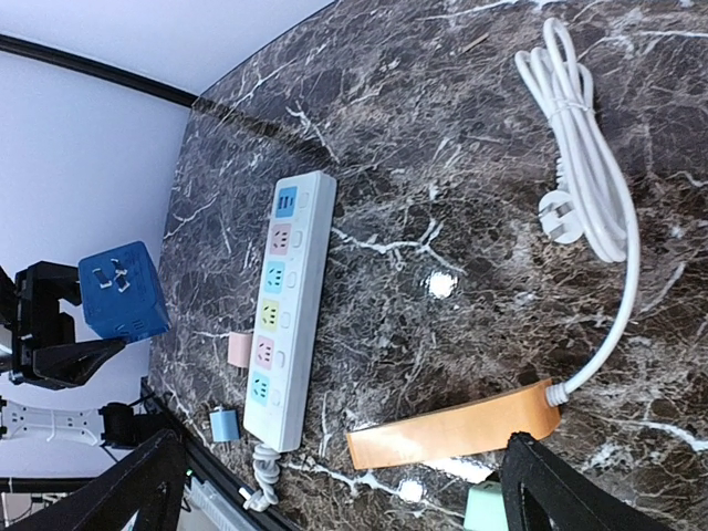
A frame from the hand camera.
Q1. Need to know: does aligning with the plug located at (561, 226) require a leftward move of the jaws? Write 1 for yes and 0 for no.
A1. 0

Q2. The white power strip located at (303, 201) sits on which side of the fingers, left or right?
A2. Left.

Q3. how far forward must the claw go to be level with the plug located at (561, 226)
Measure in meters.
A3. 0.139 m.

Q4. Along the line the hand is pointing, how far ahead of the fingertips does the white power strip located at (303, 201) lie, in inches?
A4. 12.6 in.

